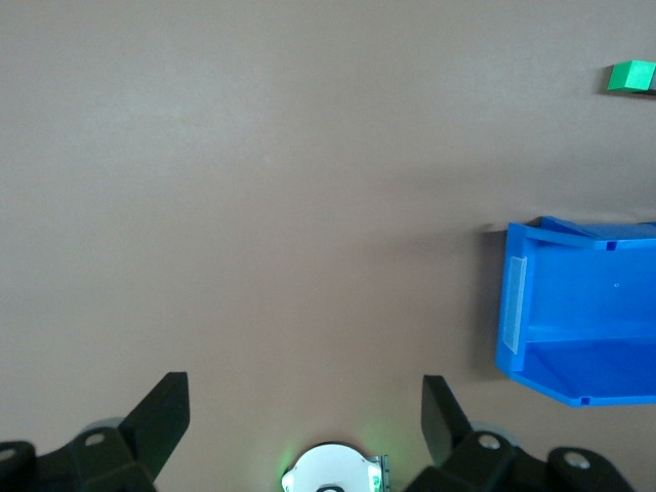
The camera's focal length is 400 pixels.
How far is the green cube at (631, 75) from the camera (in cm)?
50.3
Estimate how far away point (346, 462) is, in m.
0.71
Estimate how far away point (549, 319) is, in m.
0.66
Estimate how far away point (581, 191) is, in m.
0.60
